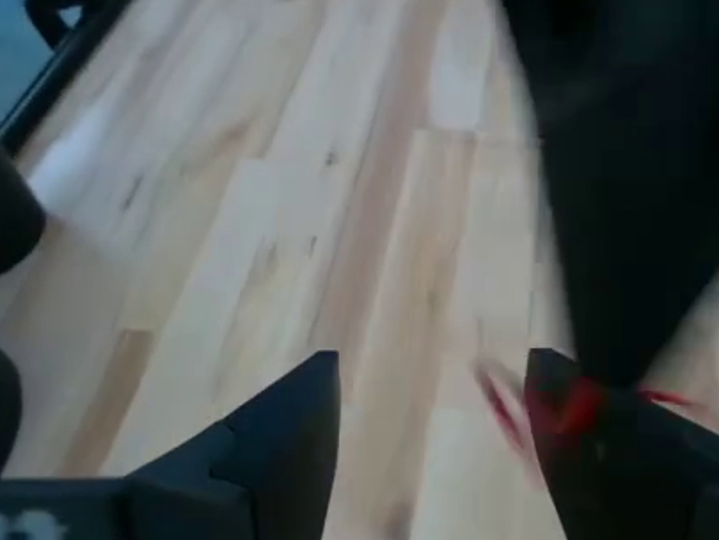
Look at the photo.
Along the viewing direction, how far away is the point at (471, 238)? Approximately 34.5 cm.
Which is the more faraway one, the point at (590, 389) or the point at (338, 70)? The point at (338, 70).
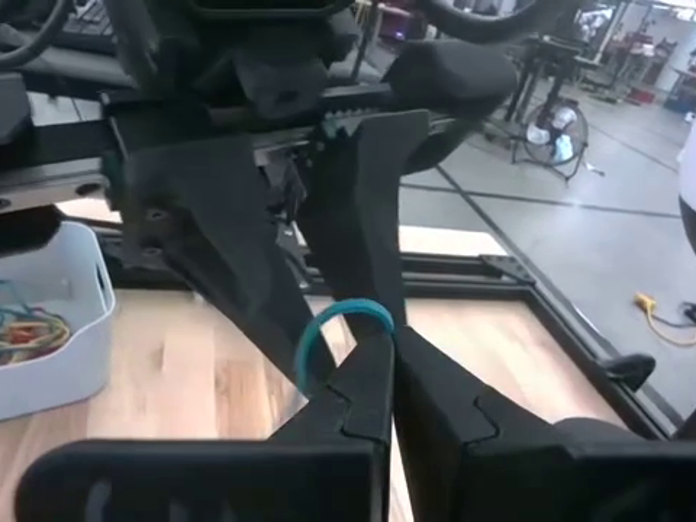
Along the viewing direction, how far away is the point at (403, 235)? Approximately 69.9 cm.
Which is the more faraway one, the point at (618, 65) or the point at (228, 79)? The point at (618, 65).
